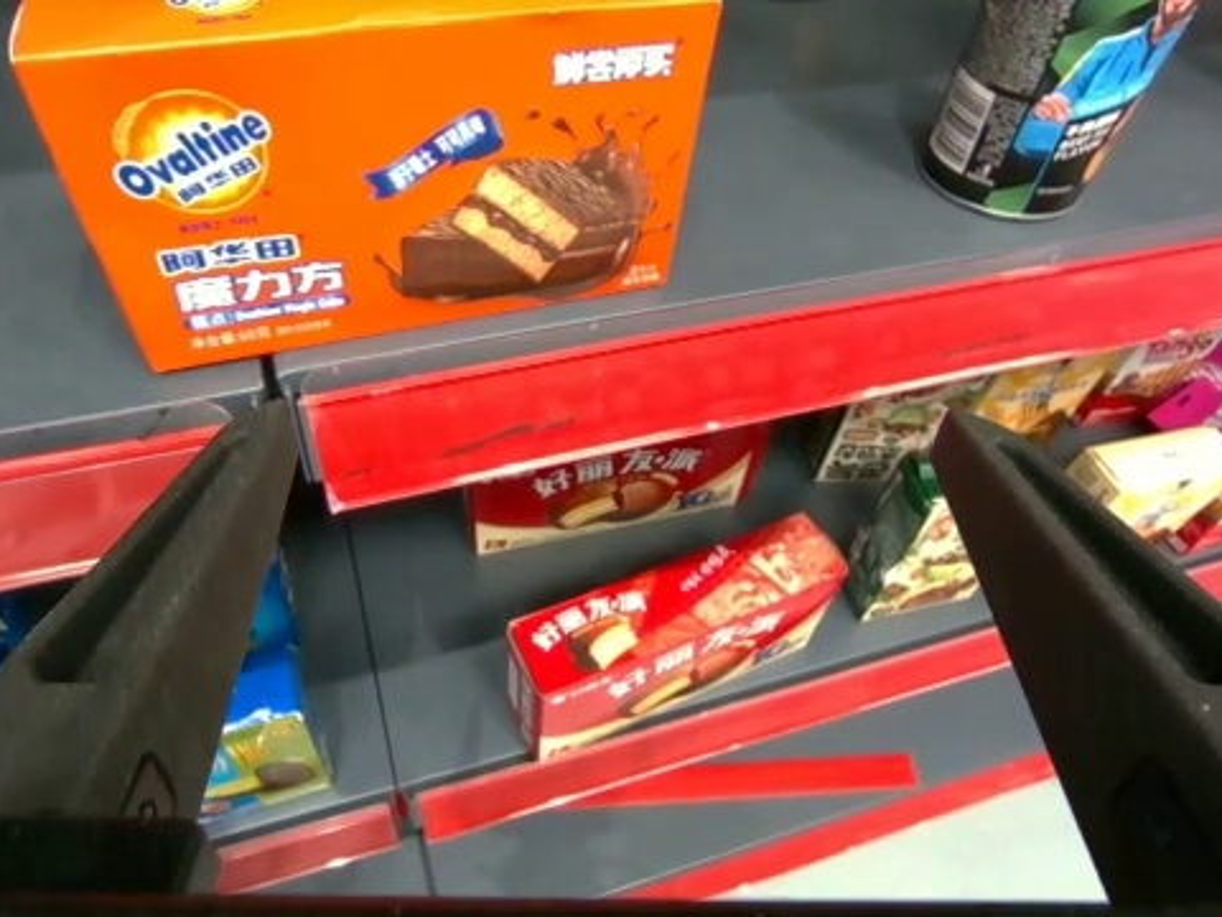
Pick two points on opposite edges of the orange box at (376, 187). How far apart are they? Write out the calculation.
True size ≈ 18.1 cm
Opposite edges: (64, 187), (686, 187)
Size in the image = 686 − 64 = 622 px
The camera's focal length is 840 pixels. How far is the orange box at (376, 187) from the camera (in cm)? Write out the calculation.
Depth = focal length × true size / size in the image = 840 × 18.1 / 622 = 24.4 cm
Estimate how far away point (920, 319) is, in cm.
32.8
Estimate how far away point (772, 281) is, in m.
0.310
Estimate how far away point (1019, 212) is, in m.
0.339
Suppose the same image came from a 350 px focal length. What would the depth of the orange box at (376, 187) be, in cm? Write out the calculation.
Depth = focal length × true size / size in the image = 350 × 18.1 / 622 = 10.2 cm
